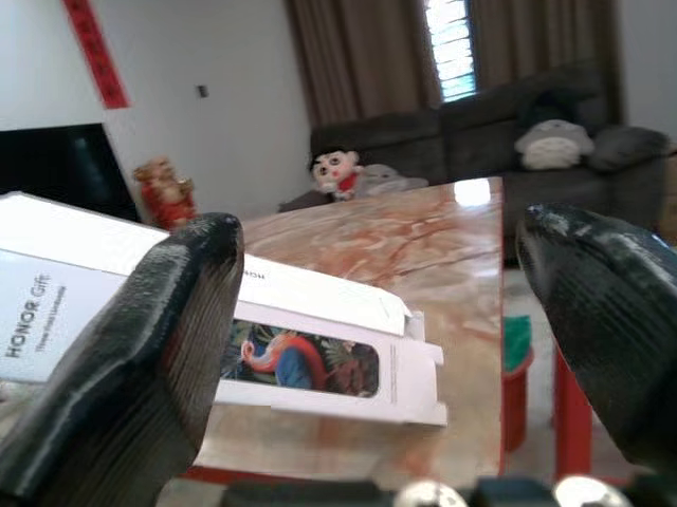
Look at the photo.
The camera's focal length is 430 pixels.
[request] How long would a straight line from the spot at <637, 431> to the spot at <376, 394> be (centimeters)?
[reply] That's roughly 22.0 cm.
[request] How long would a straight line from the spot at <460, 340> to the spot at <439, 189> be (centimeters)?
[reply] That's roughly 65.8 cm.
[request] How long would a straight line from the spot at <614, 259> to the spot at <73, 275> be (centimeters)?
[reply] That's roughly 23.7 cm.
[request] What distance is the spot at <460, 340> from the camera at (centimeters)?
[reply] It's about 38.5 cm away.
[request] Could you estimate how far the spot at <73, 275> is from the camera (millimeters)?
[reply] About 222 mm.
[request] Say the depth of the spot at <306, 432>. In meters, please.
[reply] Its depth is about 0.320 m.
